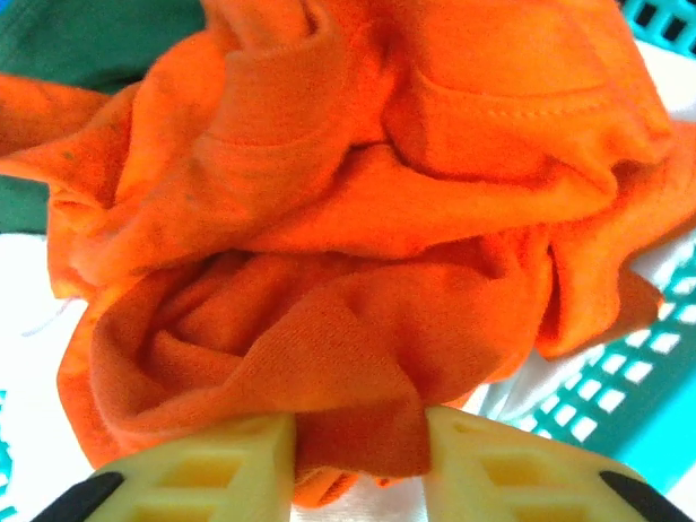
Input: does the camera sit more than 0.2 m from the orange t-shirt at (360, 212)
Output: no
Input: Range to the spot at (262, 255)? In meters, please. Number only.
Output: 0.113
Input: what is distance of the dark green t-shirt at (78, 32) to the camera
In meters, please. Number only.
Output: 0.170
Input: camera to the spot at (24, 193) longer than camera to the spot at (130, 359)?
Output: yes
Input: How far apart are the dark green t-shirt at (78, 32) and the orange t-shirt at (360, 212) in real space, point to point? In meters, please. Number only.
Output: 0.147
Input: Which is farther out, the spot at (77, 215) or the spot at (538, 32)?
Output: spot at (77, 215)
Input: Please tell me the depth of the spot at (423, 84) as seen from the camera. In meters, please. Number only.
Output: 0.094
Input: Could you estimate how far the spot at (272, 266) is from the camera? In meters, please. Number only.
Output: 0.111
